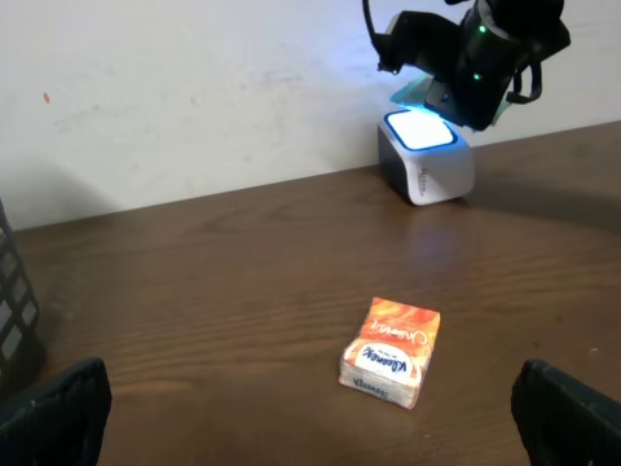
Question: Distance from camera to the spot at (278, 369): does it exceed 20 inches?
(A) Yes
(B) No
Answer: (B)

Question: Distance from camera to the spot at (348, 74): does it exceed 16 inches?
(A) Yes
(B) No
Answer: (A)

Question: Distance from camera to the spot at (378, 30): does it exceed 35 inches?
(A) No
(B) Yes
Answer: (A)

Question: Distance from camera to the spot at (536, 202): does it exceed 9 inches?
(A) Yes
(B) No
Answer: (A)

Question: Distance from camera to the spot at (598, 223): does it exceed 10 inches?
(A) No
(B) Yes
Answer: (B)

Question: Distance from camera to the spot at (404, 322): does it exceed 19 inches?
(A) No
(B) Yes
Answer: (A)

